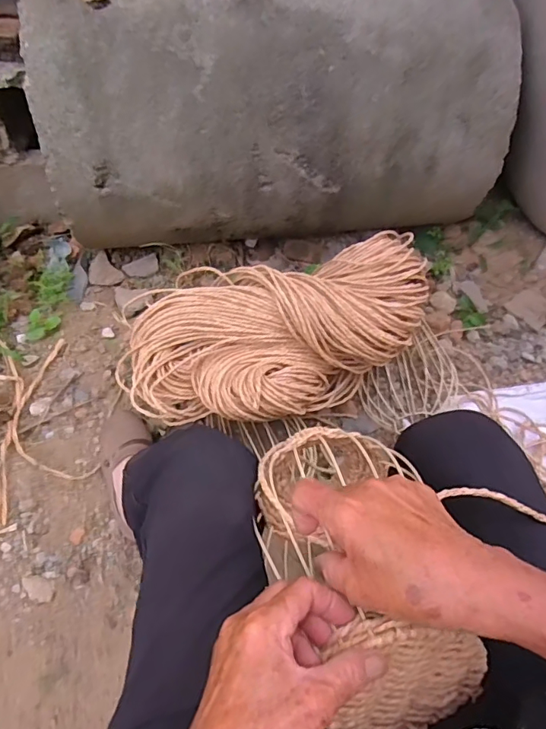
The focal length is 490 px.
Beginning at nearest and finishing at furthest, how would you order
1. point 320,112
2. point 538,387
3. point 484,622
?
point 484,622, point 320,112, point 538,387

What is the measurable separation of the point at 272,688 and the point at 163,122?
844mm

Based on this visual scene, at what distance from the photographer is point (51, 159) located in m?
0.848

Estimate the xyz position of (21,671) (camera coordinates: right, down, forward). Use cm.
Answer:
(-36.5, 44.6, 71.7)

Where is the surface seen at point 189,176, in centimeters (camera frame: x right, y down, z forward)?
(-15.3, -34.5, 91.0)

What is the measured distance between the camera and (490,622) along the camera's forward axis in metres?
0.248

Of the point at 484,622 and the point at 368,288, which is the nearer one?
the point at 484,622

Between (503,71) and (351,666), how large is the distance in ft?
3.308

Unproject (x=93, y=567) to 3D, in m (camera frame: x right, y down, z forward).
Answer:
(-0.289, 0.325, 0.793)

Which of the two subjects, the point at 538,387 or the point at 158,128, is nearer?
the point at 158,128

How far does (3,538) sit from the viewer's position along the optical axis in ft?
2.647

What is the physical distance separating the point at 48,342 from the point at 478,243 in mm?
1061

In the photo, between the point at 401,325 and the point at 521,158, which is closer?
the point at 401,325

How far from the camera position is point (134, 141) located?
0.841 metres

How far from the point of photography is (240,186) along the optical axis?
92.8 cm

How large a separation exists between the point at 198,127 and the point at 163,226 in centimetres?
21.2

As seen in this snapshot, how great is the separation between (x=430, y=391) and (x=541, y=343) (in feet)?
1.150

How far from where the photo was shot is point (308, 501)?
0.325 m

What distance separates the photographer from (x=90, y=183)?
2.879ft

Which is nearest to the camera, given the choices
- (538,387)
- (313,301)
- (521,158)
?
(313,301)

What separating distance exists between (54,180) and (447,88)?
72.4 centimetres

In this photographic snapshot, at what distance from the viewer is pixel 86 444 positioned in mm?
912

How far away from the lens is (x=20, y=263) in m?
1.139
